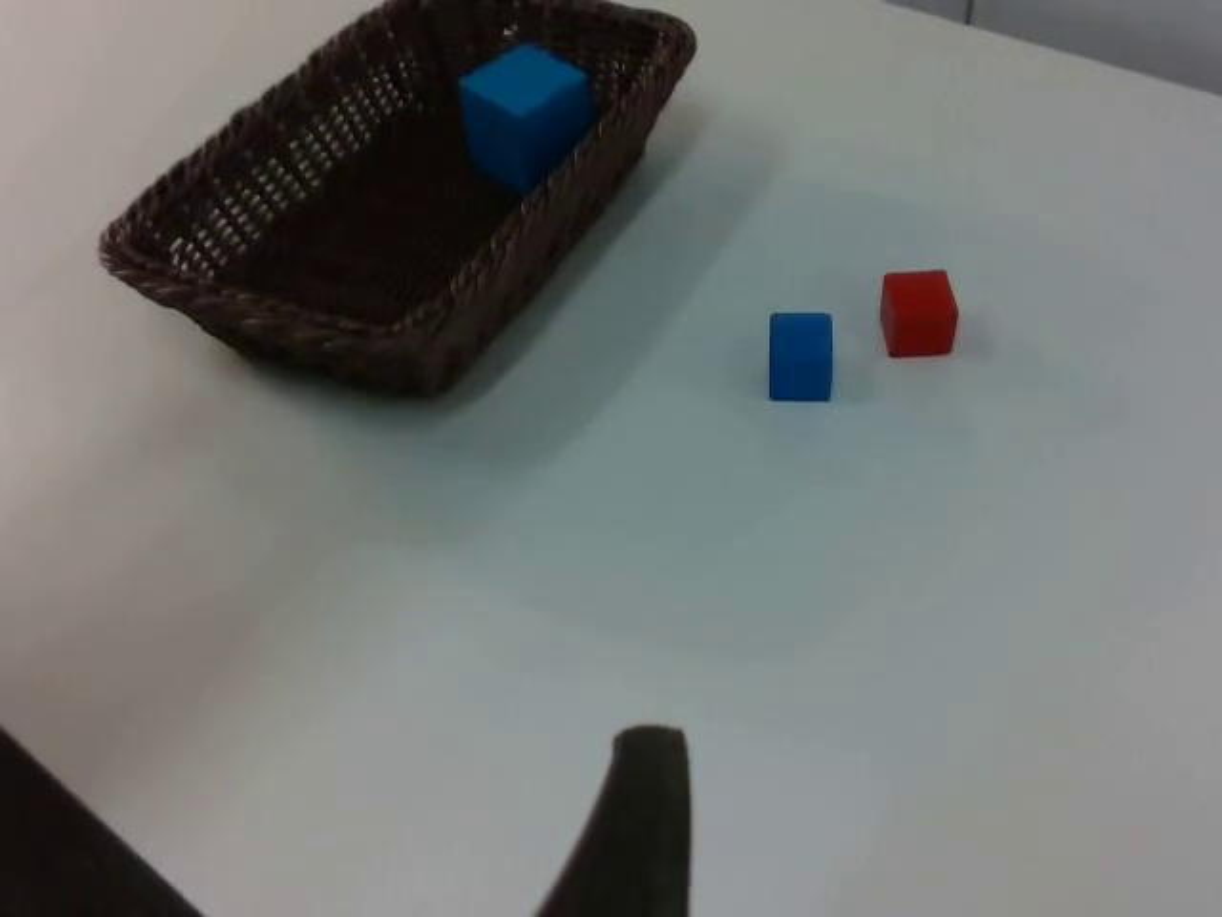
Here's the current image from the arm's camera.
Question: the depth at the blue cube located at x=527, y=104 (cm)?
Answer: approximately 59.3 cm

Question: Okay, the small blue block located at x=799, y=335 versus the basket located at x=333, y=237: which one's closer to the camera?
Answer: the small blue block

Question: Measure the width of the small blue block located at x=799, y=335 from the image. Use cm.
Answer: approximately 2.7 cm

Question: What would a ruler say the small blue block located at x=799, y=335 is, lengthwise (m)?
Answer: approximately 0.039 m

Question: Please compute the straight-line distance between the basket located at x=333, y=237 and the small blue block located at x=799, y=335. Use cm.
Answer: approximately 26.0 cm

